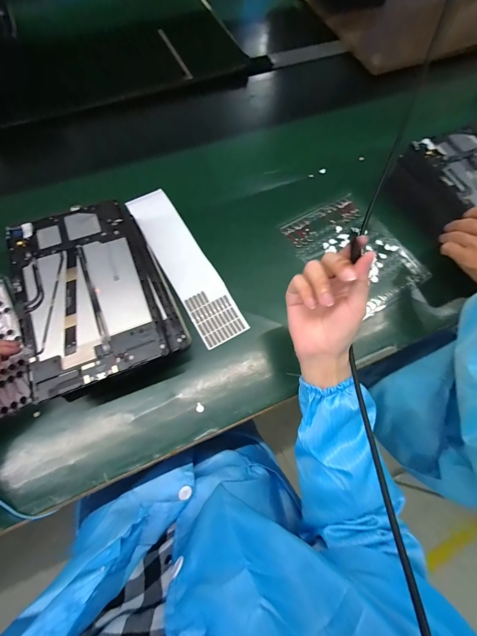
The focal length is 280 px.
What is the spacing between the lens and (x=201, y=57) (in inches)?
29.07

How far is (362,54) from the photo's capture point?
81.0 centimetres

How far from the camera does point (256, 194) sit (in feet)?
1.709

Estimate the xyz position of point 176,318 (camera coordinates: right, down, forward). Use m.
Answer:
(-0.087, 0.000, 0.388)

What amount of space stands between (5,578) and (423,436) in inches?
28.53

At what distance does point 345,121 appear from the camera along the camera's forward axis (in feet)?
1.966

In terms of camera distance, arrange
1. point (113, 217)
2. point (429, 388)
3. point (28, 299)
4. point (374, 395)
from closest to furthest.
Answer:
point (28, 299), point (113, 217), point (429, 388), point (374, 395)

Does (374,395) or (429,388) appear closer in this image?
(429,388)

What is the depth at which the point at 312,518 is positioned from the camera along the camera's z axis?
32.7 cm

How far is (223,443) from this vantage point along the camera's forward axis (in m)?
0.545

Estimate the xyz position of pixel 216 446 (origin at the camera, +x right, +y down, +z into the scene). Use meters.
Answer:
(-0.043, 0.251, 0.538)

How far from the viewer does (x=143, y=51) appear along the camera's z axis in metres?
0.663

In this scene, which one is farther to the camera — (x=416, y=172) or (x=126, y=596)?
(x=416, y=172)

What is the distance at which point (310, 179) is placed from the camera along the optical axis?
21.16 inches

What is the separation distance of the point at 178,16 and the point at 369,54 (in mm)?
547

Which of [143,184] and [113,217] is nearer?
[113,217]

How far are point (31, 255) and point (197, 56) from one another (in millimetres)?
740

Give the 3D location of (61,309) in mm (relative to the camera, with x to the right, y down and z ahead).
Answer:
(-212, -10, 331)

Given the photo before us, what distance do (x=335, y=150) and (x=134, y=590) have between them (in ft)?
2.528

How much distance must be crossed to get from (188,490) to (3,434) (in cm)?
25.7

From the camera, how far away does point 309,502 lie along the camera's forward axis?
33.4cm

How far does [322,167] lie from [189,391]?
19.28 inches

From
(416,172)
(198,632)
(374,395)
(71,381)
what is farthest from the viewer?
(374,395)
